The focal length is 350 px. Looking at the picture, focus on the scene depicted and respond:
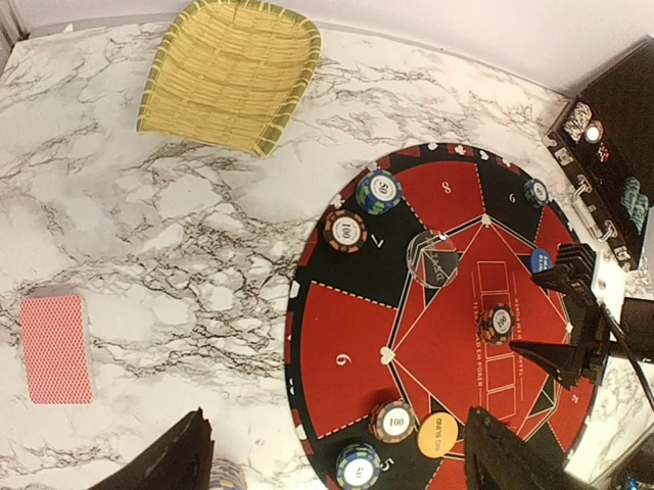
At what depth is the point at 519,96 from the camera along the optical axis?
49.0cm

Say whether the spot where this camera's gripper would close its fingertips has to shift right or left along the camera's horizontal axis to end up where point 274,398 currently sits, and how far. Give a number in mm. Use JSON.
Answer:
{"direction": "left", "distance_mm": 52}

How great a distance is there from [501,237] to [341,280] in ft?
0.705

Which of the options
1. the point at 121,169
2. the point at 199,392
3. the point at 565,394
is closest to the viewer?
the point at 199,392

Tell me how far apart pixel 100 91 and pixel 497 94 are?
1.795ft

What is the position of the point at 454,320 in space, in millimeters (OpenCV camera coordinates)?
(126, 71, 342)

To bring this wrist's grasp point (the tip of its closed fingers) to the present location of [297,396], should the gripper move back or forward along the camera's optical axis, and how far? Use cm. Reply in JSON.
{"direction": "forward", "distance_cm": 18.7}

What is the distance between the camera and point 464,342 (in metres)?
0.339

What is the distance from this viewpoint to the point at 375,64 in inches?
15.76

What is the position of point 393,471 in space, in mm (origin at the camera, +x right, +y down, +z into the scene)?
(58, 212, 285)

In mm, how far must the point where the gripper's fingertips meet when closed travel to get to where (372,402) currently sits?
224

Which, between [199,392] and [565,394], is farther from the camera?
[565,394]

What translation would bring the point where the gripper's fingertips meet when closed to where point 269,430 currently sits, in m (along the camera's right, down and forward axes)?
(-0.056, 0.100, 0.174)

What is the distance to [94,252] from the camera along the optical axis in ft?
0.840

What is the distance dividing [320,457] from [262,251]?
193mm

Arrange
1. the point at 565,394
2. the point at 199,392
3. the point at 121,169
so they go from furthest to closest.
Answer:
the point at 565,394 > the point at 121,169 > the point at 199,392

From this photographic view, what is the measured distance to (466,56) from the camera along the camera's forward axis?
48.7 cm

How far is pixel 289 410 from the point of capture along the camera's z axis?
27.6cm

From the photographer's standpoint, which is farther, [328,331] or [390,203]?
[390,203]

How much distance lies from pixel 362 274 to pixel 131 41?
0.382 metres

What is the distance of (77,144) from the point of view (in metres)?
0.269

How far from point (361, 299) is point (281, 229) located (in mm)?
98

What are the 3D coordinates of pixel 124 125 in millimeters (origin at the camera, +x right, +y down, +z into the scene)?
(-211, -128, 288)

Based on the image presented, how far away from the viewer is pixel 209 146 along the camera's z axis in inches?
12.23

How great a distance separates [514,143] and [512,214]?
0.414 ft

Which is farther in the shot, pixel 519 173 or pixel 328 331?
pixel 519 173

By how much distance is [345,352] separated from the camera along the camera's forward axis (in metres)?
0.301
